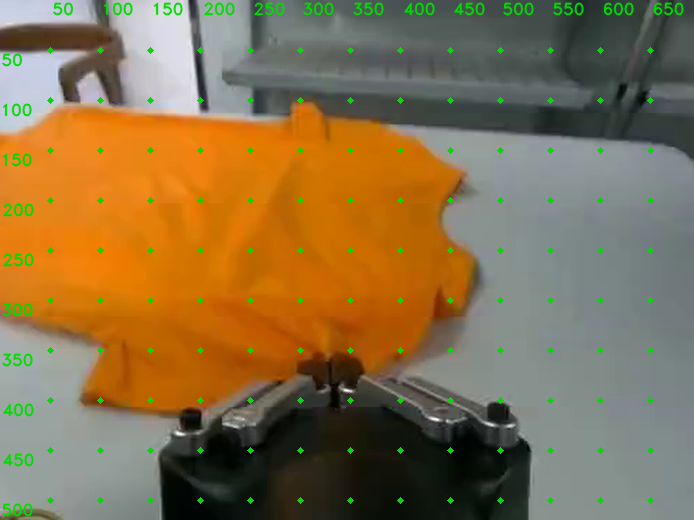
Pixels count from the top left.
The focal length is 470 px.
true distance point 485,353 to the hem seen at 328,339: 10 centimeters
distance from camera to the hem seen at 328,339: 29 centimeters
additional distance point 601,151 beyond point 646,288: 24 centimeters
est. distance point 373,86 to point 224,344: 101 centimeters
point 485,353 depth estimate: 29 centimeters
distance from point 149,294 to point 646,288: 36 centimeters
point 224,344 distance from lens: 28 centimeters
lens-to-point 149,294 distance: 31 centimeters
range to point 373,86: 116 centimeters
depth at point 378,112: 152 centimeters
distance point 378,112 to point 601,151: 101 centimeters
